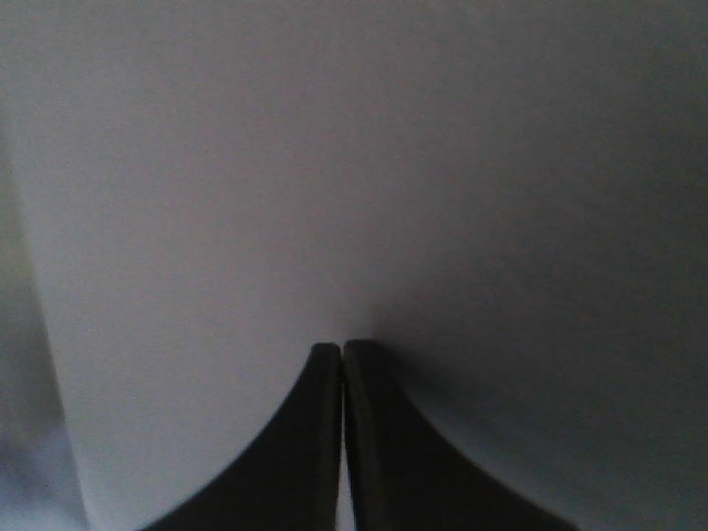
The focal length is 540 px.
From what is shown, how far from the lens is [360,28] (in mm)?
97

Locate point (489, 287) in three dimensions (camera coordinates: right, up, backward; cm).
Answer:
(2.6, -0.7, -9.3)

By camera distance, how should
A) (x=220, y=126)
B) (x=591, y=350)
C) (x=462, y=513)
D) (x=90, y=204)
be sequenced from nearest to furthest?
(x=462, y=513) → (x=591, y=350) → (x=220, y=126) → (x=90, y=204)

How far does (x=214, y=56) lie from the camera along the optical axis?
0.419ft

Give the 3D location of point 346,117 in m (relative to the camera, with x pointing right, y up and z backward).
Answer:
(0.002, 0.025, -0.106)

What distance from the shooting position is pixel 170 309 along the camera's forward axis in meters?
0.181

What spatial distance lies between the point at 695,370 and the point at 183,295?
138 millimetres

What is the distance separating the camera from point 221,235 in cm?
15.0

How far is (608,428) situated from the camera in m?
0.086

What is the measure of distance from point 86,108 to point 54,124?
0.025 meters

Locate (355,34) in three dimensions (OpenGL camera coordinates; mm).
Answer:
(3, 38, -99)

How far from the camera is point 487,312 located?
95 mm

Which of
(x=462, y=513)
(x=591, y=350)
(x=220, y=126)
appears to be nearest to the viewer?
(x=462, y=513)

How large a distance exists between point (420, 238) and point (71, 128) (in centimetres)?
14.0

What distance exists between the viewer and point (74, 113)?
181mm

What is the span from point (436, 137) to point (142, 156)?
10.4 centimetres

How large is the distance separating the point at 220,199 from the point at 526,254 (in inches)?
3.34

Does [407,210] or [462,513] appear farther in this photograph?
[407,210]

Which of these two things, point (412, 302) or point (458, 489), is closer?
point (458, 489)

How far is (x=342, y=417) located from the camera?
105 millimetres

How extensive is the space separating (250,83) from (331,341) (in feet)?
0.204

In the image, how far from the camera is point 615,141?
0.075 metres
